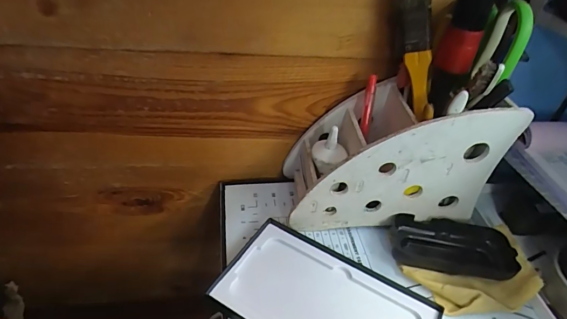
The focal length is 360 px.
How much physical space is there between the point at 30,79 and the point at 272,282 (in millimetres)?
272

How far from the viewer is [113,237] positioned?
443 mm

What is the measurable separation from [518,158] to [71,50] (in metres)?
0.390

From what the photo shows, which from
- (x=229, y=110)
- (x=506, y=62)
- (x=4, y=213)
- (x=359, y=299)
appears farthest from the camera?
(x=4, y=213)

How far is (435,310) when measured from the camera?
29.3 centimetres

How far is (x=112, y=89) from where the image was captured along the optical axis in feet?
1.040

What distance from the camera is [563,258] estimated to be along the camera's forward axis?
314 mm

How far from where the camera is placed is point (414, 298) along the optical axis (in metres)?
0.303

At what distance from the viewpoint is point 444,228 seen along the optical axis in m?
0.357

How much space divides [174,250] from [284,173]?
0.621ft

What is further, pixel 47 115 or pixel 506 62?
pixel 47 115

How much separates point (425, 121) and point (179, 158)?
24.2 cm

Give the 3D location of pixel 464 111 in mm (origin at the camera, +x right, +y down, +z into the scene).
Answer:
(144, -38, 285)

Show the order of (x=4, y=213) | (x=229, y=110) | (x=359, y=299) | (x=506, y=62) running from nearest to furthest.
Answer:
(x=506, y=62)
(x=359, y=299)
(x=229, y=110)
(x=4, y=213)

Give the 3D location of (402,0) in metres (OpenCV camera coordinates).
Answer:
(0.094, -0.126, 0.285)

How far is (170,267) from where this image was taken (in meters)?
0.494

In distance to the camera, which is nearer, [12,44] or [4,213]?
[12,44]

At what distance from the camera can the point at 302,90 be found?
34.3cm

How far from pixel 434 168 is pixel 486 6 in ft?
0.436

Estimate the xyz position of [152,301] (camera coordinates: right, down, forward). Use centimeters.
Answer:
(-19.6, 21.2, 53.7)

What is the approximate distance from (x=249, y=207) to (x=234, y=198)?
0.79 inches

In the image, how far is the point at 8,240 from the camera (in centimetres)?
42.0

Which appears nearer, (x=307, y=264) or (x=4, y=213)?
(x=307, y=264)
